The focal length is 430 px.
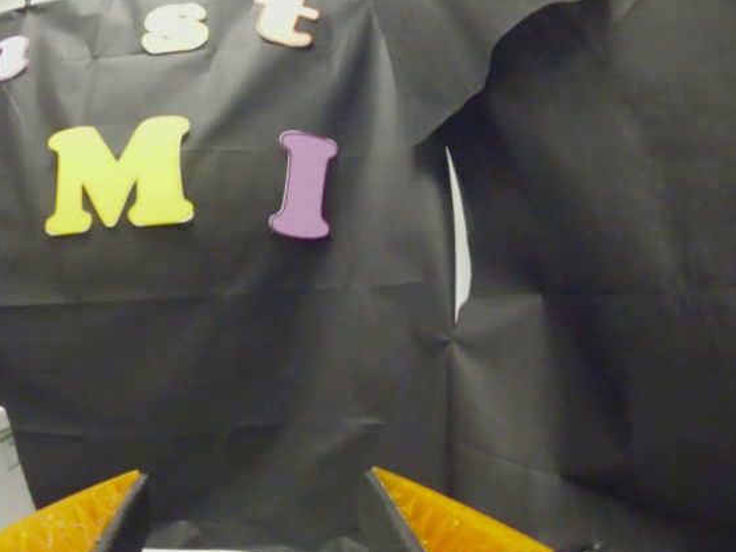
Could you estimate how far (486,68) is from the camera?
0.70m

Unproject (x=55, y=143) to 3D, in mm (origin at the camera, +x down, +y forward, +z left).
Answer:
(-432, 852, 786)

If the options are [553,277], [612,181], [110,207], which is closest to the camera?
[612,181]

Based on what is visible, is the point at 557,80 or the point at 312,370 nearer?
the point at 557,80

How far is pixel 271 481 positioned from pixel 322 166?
98.7 centimetres

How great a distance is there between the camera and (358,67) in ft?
3.64

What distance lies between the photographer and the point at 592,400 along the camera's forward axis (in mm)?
628

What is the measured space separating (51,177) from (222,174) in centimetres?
46.3

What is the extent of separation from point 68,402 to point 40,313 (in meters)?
0.29

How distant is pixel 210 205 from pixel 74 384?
66.1 cm

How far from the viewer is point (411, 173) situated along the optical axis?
105.1 cm

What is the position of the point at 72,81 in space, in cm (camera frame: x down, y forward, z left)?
(-66.4, 86.2, 76.6)

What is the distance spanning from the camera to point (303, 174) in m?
1.04

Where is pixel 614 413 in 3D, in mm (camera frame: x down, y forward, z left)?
(235, 581, -425)

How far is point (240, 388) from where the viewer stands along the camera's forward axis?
1040 mm

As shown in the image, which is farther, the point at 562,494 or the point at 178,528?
the point at 178,528

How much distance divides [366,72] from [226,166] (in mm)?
529

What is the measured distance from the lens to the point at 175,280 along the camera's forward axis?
0.99 metres

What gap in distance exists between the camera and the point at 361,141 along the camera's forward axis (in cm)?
109.4

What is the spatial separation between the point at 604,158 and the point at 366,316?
715 millimetres

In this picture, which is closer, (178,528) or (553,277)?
(553,277)

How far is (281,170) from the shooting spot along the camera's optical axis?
41.47 inches

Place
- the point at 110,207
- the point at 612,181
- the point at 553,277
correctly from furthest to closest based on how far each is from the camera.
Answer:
the point at 110,207, the point at 553,277, the point at 612,181
